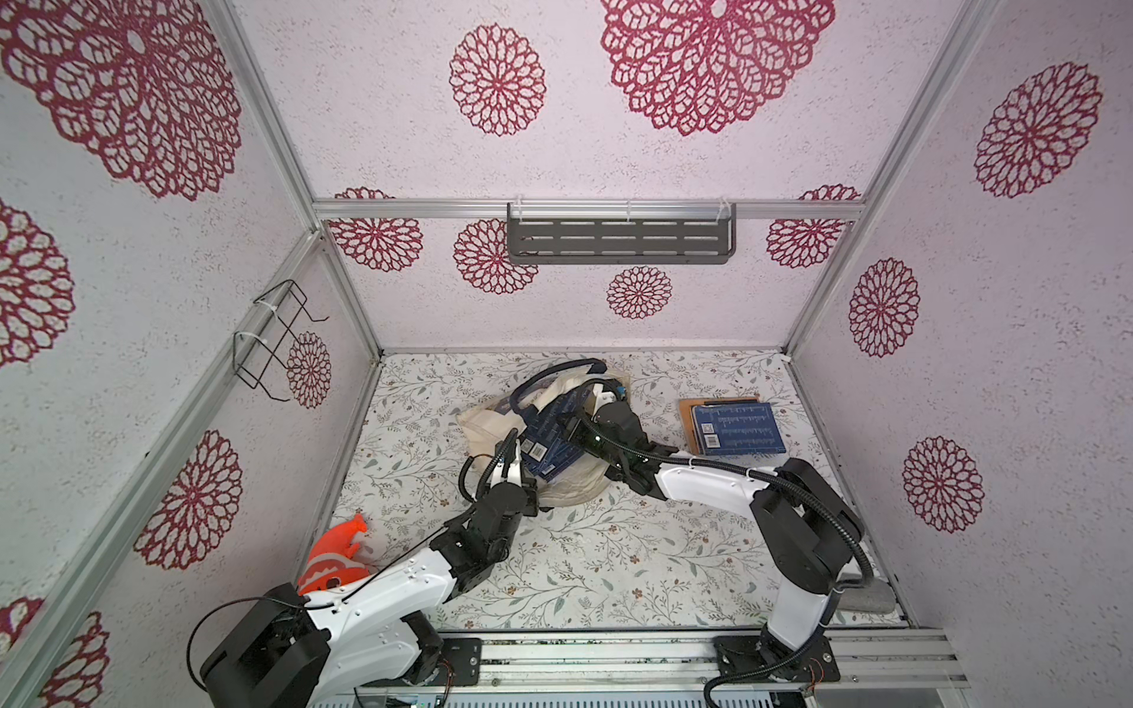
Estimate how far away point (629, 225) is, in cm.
96.1
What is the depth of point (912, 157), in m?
0.848
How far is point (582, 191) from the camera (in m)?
0.932
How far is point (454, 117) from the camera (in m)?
0.822
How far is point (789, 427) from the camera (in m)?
1.077
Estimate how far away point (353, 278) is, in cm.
109.0
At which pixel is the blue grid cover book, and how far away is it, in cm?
(720, 429), 102.8 cm
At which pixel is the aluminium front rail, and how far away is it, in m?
(900, 659), 0.770 m
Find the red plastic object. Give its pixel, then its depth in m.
(330, 564), 0.782 m
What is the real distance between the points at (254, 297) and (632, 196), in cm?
76.7
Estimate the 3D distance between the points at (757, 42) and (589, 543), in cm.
95.0
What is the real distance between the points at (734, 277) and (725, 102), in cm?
41.1
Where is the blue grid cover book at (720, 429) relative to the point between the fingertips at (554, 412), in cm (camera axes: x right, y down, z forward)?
38.5, 4.7, 14.4
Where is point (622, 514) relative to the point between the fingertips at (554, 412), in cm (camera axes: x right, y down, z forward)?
14.2, 21.9, 4.9
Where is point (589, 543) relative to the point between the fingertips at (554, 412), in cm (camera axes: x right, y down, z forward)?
7.0, 26.5, 0.4
